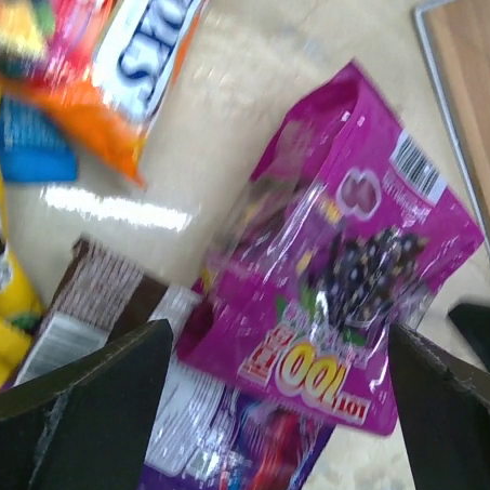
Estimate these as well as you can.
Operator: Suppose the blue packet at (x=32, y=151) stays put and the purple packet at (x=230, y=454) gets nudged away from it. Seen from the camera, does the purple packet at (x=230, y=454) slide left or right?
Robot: right
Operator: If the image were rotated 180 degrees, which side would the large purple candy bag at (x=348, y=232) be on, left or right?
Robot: left
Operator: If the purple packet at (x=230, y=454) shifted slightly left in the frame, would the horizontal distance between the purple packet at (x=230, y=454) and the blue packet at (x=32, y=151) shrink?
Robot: yes
